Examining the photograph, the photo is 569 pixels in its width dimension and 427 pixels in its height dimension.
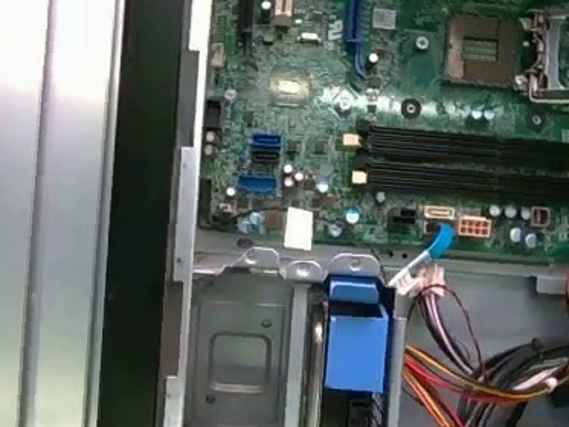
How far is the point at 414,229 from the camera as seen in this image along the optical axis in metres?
0.350

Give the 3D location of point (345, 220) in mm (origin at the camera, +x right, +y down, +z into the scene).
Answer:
(35, 4, 348)

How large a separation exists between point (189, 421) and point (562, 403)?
0.229 metres

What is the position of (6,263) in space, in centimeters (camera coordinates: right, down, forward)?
(-16.7, 3.0, 36.7)

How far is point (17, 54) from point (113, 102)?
0.065 metres

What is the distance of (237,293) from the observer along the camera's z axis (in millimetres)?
362

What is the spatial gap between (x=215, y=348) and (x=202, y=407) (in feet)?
0.121

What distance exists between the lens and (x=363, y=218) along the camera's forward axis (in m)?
0.351

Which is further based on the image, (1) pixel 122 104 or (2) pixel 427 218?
(2) pixel 427 218

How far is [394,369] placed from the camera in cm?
21.6

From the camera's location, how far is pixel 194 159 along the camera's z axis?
0.203m

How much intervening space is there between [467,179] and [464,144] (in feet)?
0.066

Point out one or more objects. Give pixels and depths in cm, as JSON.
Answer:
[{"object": "motherboard", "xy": [427, 75], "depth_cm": 35.9}]

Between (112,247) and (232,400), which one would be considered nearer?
(112,247)

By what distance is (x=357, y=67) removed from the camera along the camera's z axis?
0.348 metres

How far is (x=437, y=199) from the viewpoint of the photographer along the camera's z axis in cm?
35.1

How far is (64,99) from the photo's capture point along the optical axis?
375 mm

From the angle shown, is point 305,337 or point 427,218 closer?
point 305,337
